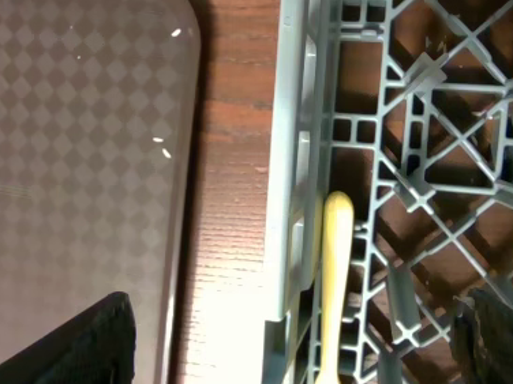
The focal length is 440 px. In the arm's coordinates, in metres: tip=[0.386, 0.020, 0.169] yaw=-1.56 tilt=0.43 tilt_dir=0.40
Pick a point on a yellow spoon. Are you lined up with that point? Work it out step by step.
Yellow spoon: at (343, 209)
Spot straight below the gripper: (337, 222)
Error right in the picture ≈ 0.003 m
Error up in the picture ≈ 0.007 m
Picture right, in the arm's axes = (cos(yaw), sin(yaw)) = (cos(-1.56), sin(-1.56)) = (0.011, -1.000)
Picture up, in the arm's axes = (-sin(yaw), cos(yaw)) = (1.000, 0.011)
Move = error right × picture right + error up × picture up = 0.003 × (0.011, -1.000) + 0.007 × (1.000, 0.011) = (0.007, -0.003) m
Goal = tip + move = (0.386, 0.020) + (0.007, -0.003) = (0.393, 0.017) m
Distance to move = √(0.007² + (-0.003)²) = 0.008 m
Lined up (within 0.02 m)? 0.008 < 0.02, so yes
